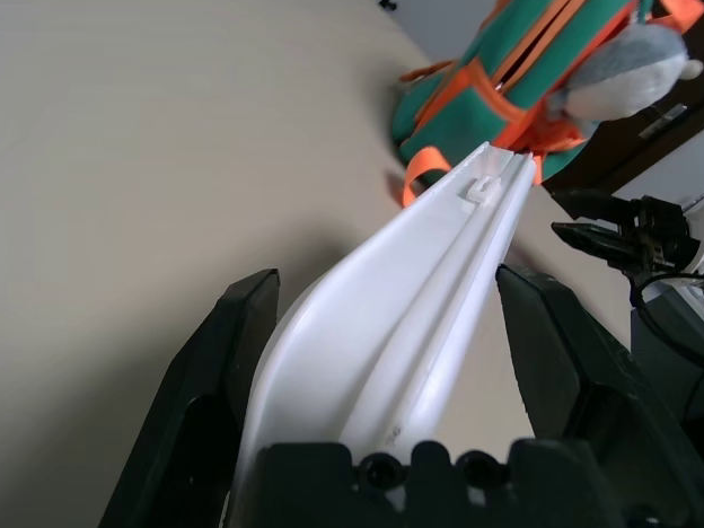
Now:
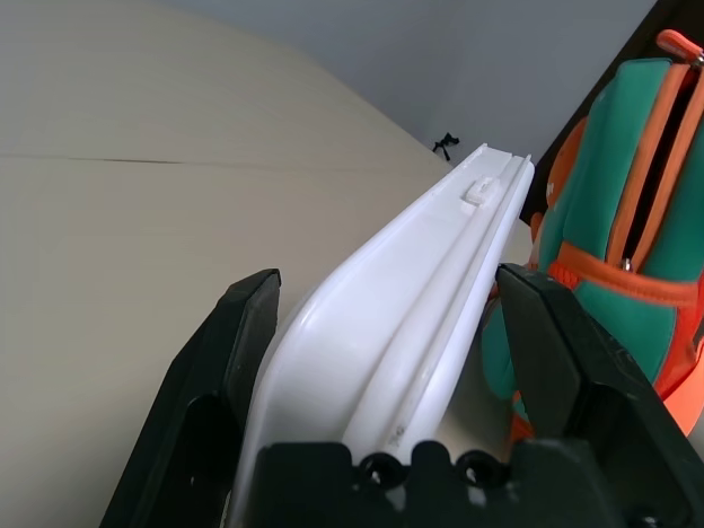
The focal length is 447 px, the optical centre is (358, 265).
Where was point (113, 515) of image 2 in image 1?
on the gripper
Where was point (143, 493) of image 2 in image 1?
on the gripper
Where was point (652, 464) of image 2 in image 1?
on the gripper
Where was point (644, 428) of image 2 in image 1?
on the gripper
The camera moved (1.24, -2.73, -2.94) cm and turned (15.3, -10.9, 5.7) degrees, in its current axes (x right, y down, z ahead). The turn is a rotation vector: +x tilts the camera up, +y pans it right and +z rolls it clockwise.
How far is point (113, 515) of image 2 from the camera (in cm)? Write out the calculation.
Same point in image 1: it moves with the camera, so can't triangulate
Depth ≈ 5.8 cm
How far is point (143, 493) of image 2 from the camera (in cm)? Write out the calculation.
Same point in image 1: it moves with the camera, so can't triangulate
Depth ≈ 6.0 cm
